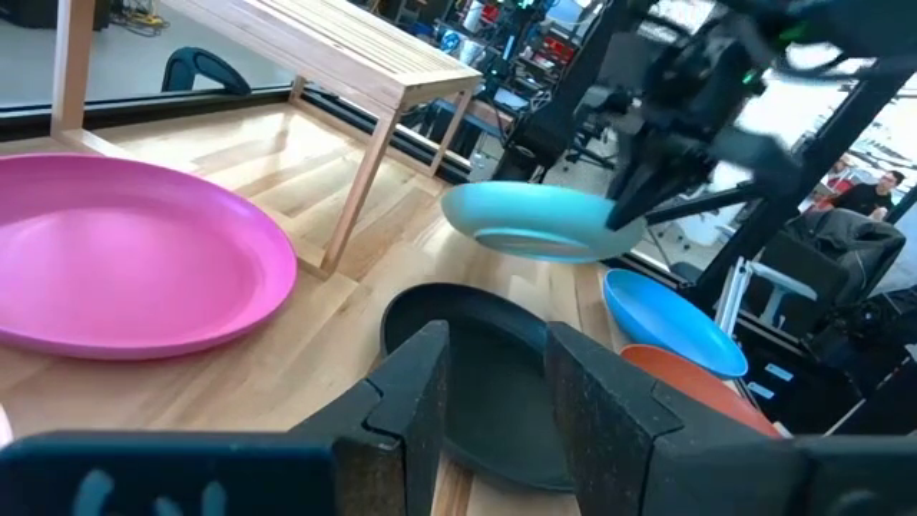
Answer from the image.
Question: The matte pale pink plate at x=148, y=264 doesn't move. Which way, right or left, does the black plate at x=502, y=432 need to travel in the image to reach it?
Answer: left

Question: Avoiding the black plate at x=502, y=432: gripper up or down in frame?
Answer: up

Question: Should the black plate at x=502, y=432 go down or up in the frame in order to reach the matte pale pink plate at x=148, y=264?
Answer: up

